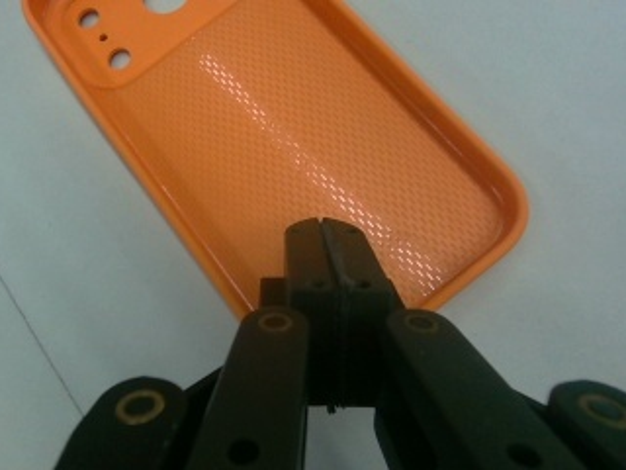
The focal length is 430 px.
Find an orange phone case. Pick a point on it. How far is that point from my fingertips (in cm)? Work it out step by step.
Where the fingertips would meet: pixel (314, 259), depth ≈ 11.2 cm
Orange phone case: pixel (278, 126), depth ≈ 12.4 cm
Ahead = object depth - fingertip depth = 12.4 - 11.2 = 1.2 cm
Right of the fingertips ≈ -0.9 cm
Down from the fingertips ≈ -3.8 cm
Total distance = √(ahead² + right² + down²) = √(1.2² + (-0.9)² + (-3.8)²) = 4.1 cm
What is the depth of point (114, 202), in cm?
12.7
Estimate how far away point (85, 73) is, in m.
0.136
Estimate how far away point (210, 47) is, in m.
0.133
